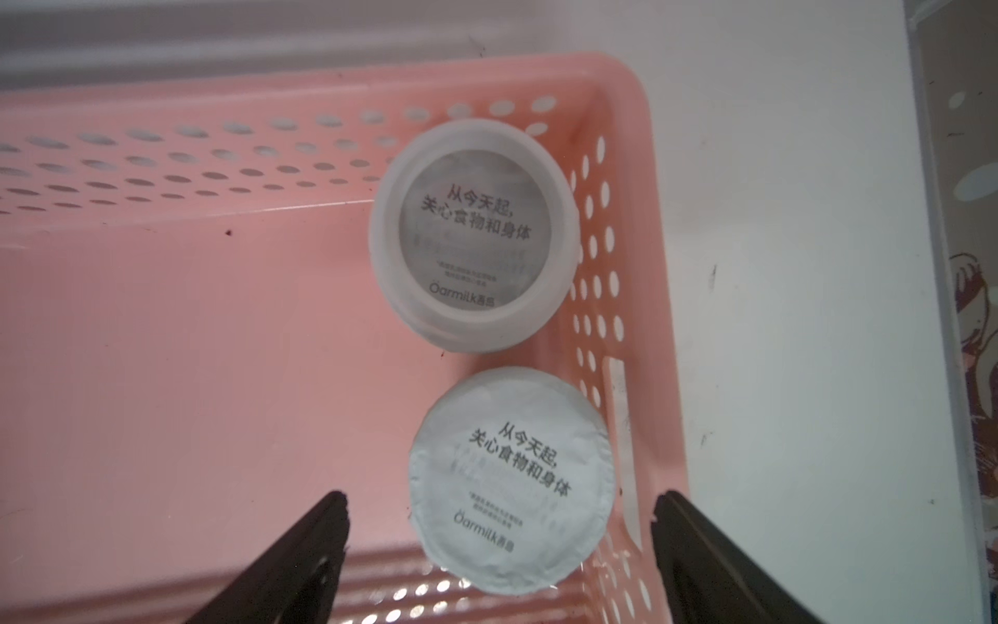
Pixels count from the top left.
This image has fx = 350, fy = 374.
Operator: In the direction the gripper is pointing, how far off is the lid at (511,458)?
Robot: 1.6 centimetres
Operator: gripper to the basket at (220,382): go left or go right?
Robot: left
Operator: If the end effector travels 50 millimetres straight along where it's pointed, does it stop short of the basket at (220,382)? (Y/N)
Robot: Y
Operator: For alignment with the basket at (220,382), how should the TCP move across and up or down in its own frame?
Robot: left by 14.2 centimetres, down by 2.1 centimetres
